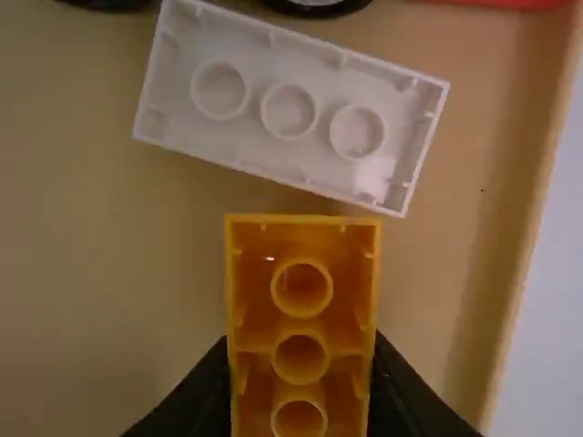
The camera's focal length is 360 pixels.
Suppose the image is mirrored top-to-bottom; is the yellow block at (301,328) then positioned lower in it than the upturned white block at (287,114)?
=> No.
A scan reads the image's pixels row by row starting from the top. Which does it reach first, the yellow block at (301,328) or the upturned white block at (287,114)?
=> The upturned white block.
